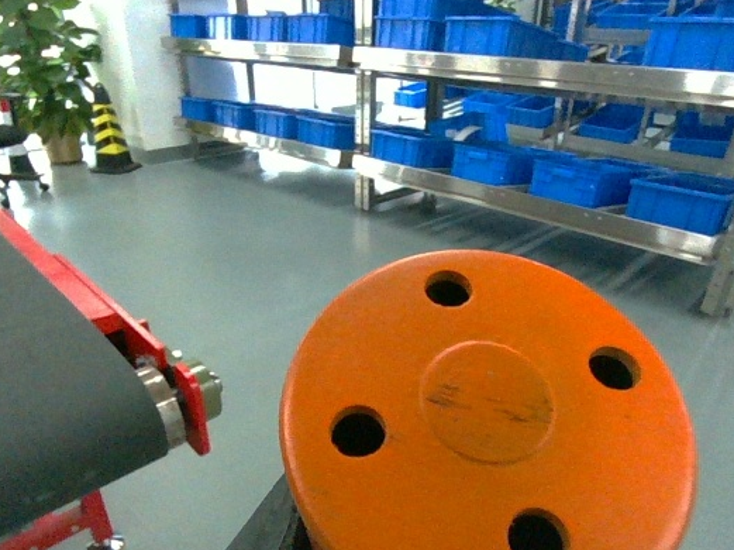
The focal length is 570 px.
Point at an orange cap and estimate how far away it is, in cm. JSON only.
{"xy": [488, 436], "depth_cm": 6.3}
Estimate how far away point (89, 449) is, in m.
0.46
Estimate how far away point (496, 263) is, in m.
0.07
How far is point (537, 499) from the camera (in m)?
0.06
